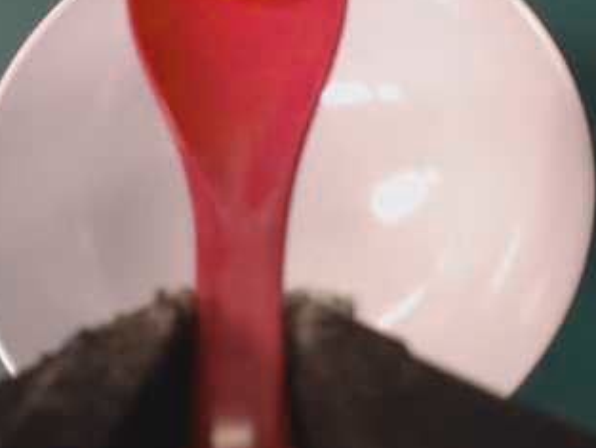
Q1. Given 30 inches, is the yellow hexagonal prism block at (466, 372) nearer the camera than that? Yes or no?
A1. Yellow hexagonal prism block not found.

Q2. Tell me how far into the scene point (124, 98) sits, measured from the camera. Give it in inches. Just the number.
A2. 13.9

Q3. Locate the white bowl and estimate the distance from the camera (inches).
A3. (450, 189), 13.6 inches

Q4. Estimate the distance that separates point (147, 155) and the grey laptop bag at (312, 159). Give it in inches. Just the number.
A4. Grey laptop bag not visible.

